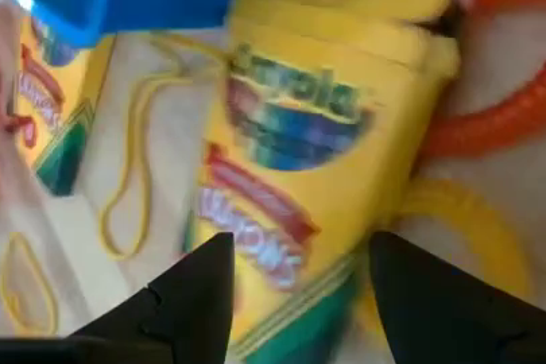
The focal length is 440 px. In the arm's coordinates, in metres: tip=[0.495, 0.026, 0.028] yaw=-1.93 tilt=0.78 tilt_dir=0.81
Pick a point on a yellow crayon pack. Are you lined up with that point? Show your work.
Yellow crayon pack: pixel (306, 205)
Where the gripper would land if lowered vertically: (311, 245)
Gap right in the image ~ -0.002 m
Gap up in the image ~ 0.010 m
Image right, in the arm's axes = (cos(yaw), sin(yaw)) = (cos(-1.93), sin(-1.93)) = (-0.352, -0.936)
Image up, in the arm's axes = (-sin(yaw), cos(yaw)) = (0.936, -0.352)
Move = gap right * image right + gap up * image up = -0.002 * (-0.352, -0.936) + 0.010 * (0.936, -0.352) = (0.010, -0.002) m
Goal = tip + move = (0.495, 0.026) + (0.010, -0.002) = (0.505, 0.024) m
Length of the move = sqrt(0.010**2 + (-0.002)**2) = 0.010 m
Lined up (within 0.02 m)? 0.010 < 0.02, so yes
